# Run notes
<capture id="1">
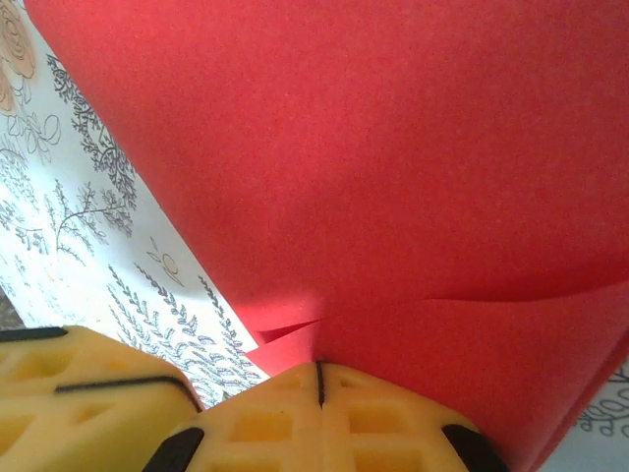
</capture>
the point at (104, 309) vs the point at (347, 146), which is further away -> The point at (104, 309).
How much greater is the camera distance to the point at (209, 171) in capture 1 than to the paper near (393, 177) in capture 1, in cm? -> 2.7 centimeters.
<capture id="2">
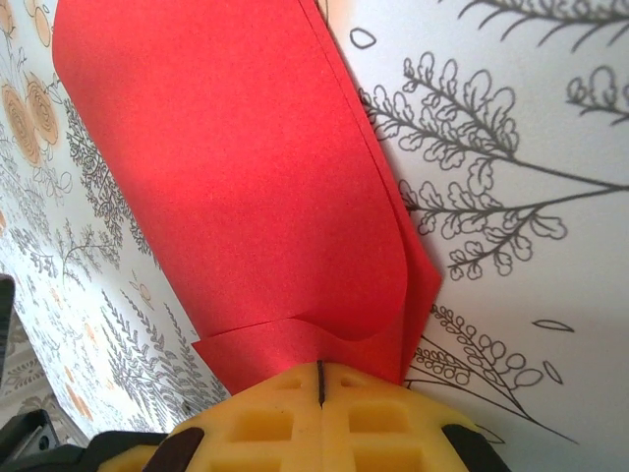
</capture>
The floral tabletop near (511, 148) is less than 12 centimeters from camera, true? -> Yes.
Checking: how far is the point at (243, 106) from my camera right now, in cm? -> 7.9 centimeters.
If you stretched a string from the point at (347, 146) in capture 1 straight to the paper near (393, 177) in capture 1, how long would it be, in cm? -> 0.9 centimeters.
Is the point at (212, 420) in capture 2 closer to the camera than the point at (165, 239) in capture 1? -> Yes.
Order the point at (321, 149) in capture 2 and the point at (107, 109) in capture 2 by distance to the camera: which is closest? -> The point at (321, 149) in capture 2.
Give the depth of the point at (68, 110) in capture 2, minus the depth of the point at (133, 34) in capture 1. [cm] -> 6.3 centimeters.
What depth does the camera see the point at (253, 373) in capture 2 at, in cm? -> 11.5 centimeters.
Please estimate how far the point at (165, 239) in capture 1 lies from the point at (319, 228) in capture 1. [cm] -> 6.5 centimeters.
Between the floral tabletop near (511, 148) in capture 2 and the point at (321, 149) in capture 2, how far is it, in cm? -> 3.2 centimeters.
